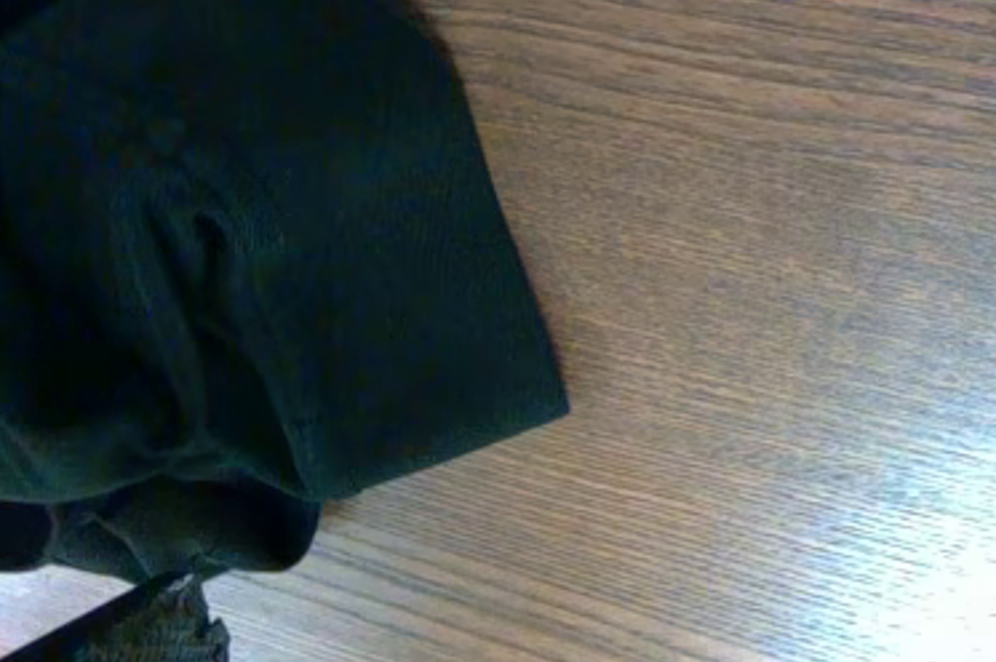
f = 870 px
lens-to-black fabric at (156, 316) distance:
20 cm
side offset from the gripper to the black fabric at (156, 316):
10 cm left
